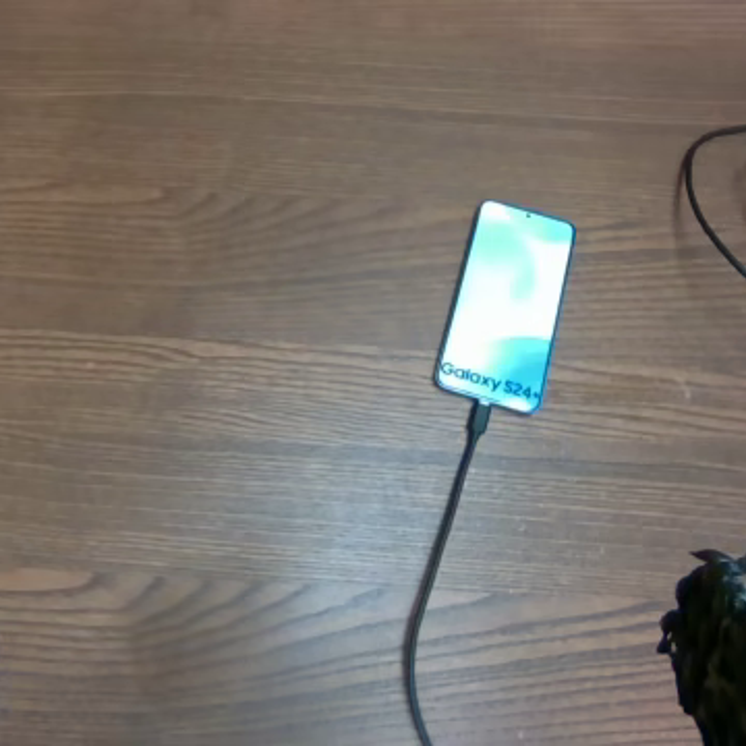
With the gripper as reference, the phone at column 492, row 365 sits to the right.
Measured along the approach axis, the fingertips are short of the phone at column 492, row 365 by 358 mm.
